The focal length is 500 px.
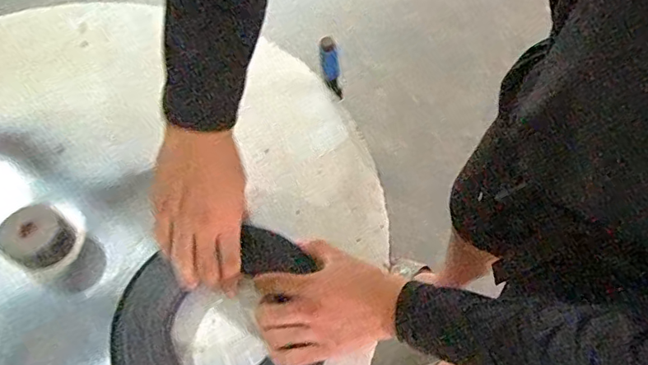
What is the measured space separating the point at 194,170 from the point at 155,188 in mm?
49

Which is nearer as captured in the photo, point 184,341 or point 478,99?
point 184,341

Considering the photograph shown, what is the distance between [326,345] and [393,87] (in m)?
1.506

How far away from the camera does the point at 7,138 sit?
706mm

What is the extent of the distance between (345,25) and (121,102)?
151.9 cm

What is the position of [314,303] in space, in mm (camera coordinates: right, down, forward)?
(-8, 122, 504)

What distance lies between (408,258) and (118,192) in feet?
3.351

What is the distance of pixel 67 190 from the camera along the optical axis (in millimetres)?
656

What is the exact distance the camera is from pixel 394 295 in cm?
50.4

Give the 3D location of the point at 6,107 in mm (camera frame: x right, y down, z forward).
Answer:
(-426, -100, 737)

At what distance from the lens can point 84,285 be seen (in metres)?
0.593

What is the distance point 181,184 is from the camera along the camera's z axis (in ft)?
1.694

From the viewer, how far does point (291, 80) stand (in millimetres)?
736

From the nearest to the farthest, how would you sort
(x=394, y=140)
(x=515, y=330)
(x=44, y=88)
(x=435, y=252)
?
1. (x=515, y=330)
2. (x=44, y=88)
3. (x=435, y=252)
4. (x=394, y=140)

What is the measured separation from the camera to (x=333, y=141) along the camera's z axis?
26.62 inches

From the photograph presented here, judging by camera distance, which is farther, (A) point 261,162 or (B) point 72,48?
(B) point 72,48

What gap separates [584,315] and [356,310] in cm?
21.3

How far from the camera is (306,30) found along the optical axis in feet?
7.101

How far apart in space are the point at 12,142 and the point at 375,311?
0.528m

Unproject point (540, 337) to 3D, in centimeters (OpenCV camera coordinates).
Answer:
(19.4, 13.8, 42.8)

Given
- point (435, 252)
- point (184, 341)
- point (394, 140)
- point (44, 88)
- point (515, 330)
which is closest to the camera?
point (515, 330)

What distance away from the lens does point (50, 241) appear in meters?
0.589

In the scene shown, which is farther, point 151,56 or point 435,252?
point 435,252
